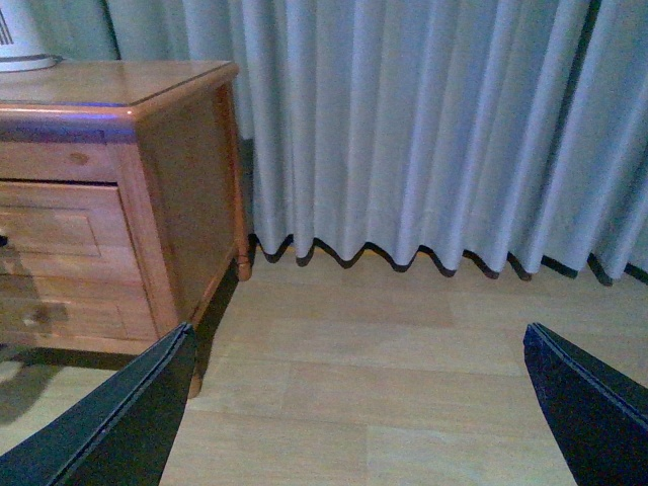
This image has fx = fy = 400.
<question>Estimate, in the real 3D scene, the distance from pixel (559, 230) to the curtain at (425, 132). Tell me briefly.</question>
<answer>Around 44.1 centimetres, point to point.</answer>
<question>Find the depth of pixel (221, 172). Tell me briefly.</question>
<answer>79.4 centimetres, roughly.</answer>
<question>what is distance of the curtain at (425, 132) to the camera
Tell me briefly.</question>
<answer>Depth: 87.0 centimetres.</answer>
